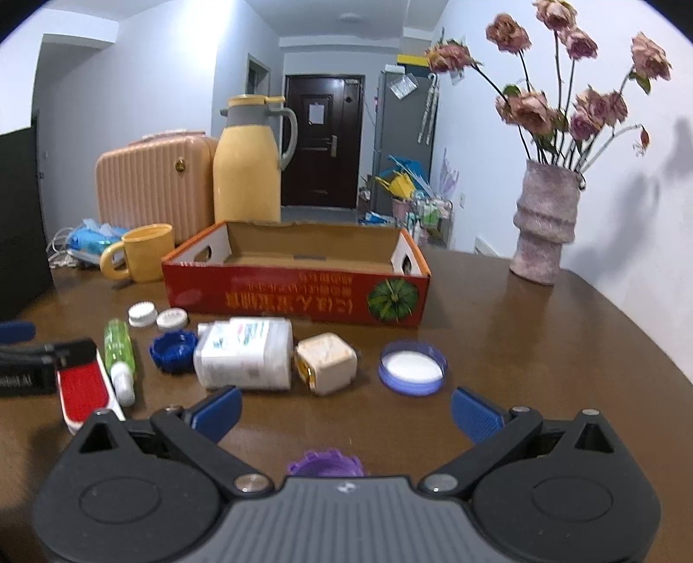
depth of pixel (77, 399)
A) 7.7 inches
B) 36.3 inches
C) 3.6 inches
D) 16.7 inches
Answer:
A) 7.7 inches
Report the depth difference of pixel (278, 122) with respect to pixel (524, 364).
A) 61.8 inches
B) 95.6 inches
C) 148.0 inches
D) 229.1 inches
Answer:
C) 148.0 inches
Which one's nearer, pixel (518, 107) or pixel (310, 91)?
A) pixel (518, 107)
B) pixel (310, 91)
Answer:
A) pixel (518, 107)
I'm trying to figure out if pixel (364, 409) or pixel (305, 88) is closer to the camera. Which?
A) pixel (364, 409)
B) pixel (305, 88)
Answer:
A) pixel (364, 409)
